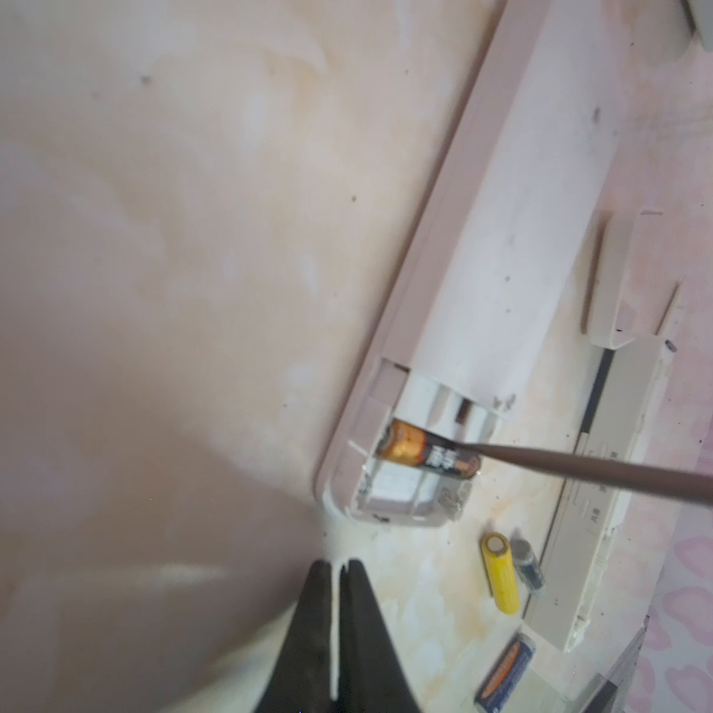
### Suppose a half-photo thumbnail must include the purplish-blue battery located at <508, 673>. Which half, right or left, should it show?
right

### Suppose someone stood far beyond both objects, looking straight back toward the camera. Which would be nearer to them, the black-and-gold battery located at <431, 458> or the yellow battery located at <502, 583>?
the yellow battery

